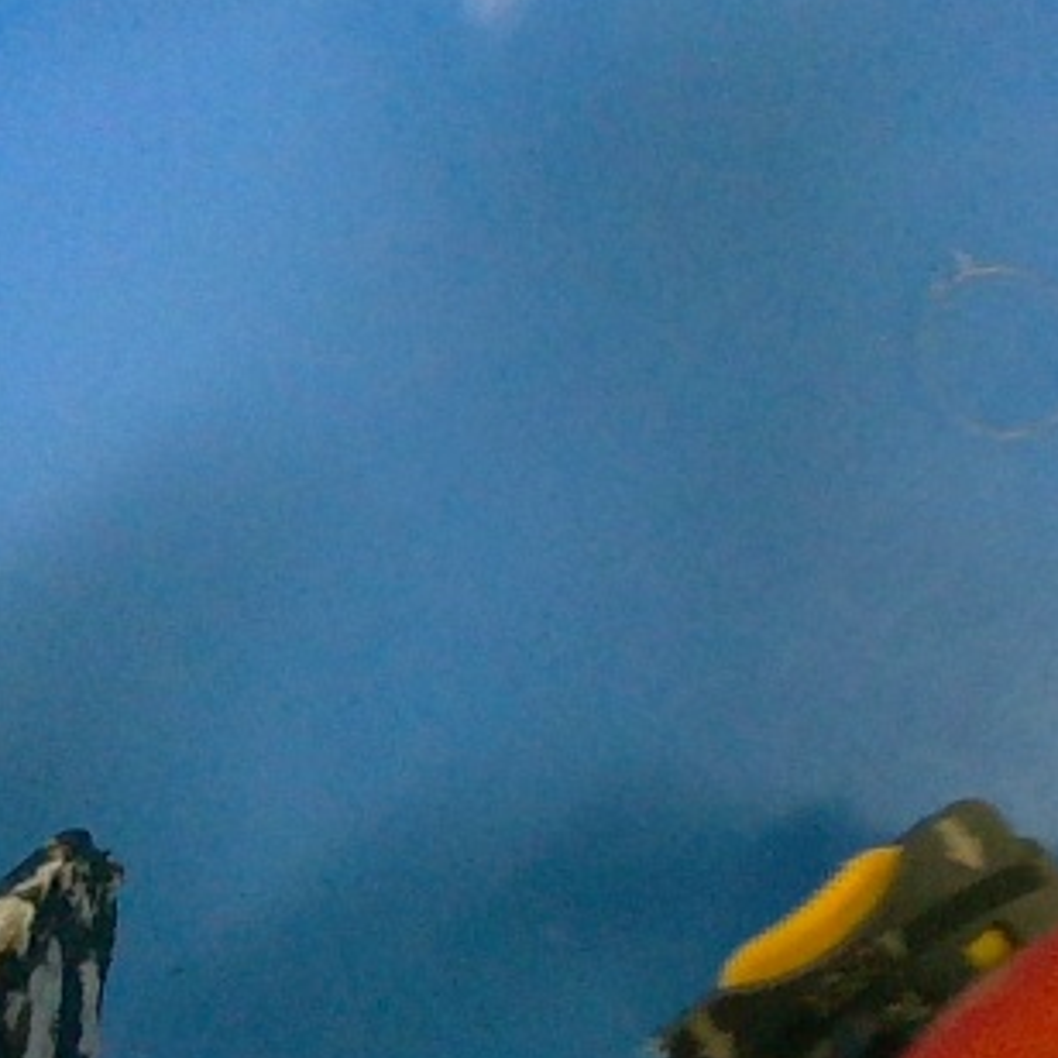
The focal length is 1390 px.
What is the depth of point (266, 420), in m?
0.124
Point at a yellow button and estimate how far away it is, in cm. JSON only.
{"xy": [860, 887], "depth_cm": 8.6}
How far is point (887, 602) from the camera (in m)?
0.117
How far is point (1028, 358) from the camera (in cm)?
12.1
